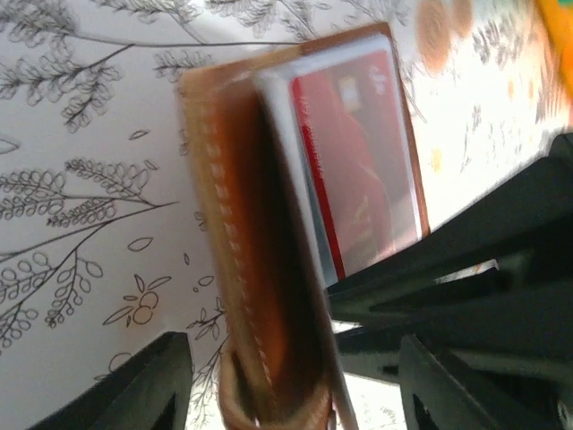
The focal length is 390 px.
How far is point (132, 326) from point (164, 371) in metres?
0.03

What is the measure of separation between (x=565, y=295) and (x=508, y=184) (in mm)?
34

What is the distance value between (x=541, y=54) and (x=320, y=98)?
332mm

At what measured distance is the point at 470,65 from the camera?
236 millimetres

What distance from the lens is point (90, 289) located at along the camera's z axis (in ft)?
0.30

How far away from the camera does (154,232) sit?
0.10 metres

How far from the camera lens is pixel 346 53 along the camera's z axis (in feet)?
0.44

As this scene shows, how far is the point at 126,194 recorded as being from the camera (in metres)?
0.10

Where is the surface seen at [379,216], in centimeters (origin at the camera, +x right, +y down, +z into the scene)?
(3.6, 0.1, 15.3)

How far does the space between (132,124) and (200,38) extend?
0.03 m

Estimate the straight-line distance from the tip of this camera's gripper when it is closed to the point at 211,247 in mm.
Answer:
40

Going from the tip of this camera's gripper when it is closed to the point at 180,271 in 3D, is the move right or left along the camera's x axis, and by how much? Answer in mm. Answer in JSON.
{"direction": "left", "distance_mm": 32}

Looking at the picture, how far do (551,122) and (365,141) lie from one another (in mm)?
361

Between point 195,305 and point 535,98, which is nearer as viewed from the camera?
point 195,305

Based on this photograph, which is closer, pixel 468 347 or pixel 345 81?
pixel 468 347

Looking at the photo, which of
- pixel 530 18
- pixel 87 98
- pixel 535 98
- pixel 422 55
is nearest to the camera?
pixel 87 98

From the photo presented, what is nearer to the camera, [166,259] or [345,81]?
[166,259]

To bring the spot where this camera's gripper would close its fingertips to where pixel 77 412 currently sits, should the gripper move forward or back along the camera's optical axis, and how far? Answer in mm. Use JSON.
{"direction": "back", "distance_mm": 38}

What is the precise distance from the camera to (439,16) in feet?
0.66

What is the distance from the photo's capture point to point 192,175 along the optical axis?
0.11 metres

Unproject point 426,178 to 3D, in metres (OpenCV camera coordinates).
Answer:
(0.076, -0.020, 0.208)

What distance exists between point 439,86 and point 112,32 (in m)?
0.17

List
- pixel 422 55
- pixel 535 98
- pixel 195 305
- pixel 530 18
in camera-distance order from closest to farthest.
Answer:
pixel 195 305 → pixel 422 55 → pixel 530 18 → pixel 535 98

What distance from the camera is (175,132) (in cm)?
10.3

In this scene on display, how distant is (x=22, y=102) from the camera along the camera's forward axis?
0.08 metres

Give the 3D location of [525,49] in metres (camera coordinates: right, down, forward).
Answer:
(0.196, -0.135, 0.312)

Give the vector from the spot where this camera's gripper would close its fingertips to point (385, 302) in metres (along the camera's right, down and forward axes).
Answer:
(0.029, -0.006, 0.029)
